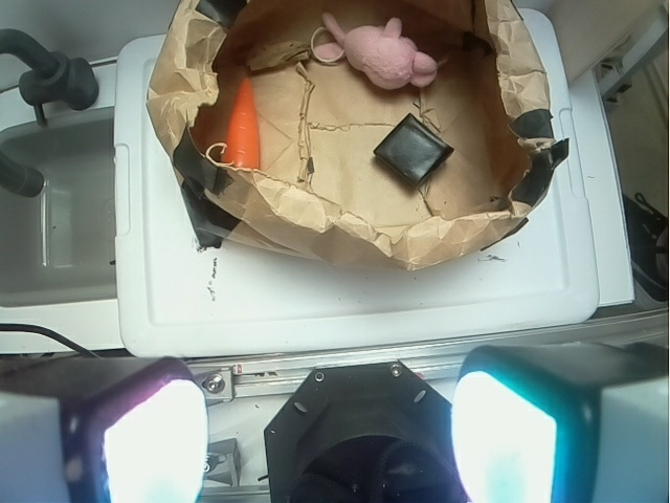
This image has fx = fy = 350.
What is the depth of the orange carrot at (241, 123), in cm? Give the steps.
True size ≈ 2.4 cm
Endpoints: (228, 123), (258, 123)
Apparent size = 258 − 228 = 30 px
Distance = focal length × true size ÷ apparent size = 350 × 2.4 ÷ 30 = 28.0 cm
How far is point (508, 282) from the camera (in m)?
0.288
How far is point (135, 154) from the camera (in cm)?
30.8
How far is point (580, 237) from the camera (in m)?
0.289
